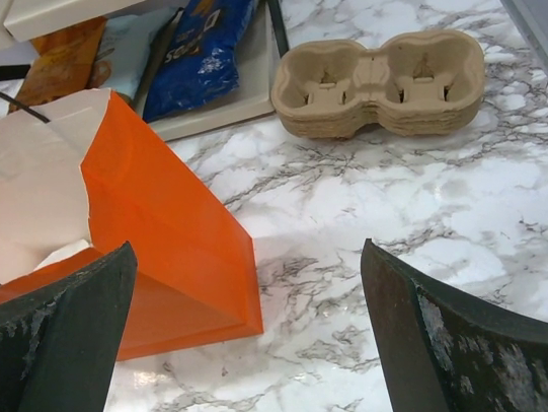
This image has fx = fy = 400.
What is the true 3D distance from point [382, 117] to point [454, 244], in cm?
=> 15.0
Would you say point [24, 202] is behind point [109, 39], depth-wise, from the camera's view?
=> no
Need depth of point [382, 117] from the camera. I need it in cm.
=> 42.2
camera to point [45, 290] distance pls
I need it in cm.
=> 10.2
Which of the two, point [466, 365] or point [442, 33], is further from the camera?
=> point [442, 33]
